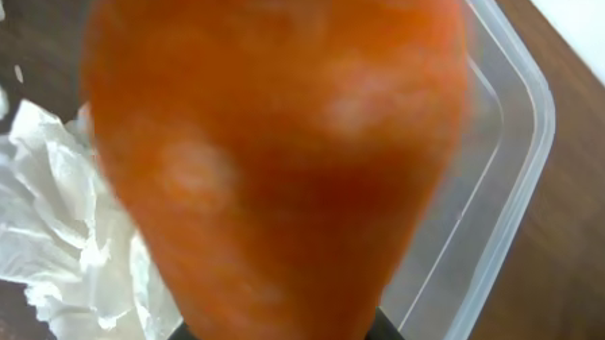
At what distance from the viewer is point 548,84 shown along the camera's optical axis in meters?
0.31

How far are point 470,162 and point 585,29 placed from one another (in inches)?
5.80

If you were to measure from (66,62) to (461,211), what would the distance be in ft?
0.73

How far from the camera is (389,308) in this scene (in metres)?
0.24

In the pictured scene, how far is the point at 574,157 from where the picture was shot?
32.3 centimetres

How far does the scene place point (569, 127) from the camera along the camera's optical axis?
0.32 metres

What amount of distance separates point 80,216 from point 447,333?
20.7cm

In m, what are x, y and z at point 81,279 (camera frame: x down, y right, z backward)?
(0.042, -0.084, -0.165)

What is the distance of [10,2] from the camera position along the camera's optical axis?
0.16 meters

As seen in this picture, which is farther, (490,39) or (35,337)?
(490,39)

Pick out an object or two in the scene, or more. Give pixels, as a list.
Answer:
- clear tub (521, 108)

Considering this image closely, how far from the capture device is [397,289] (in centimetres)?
24.1

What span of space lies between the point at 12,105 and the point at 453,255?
23.3 centimetres

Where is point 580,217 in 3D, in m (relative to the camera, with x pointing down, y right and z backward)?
(0.035, 0.202, -0.323)

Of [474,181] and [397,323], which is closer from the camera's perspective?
[397,323]

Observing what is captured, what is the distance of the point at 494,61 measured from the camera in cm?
28.7

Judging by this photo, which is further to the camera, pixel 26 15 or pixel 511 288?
pixel 511 288

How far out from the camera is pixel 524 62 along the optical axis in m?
0.30
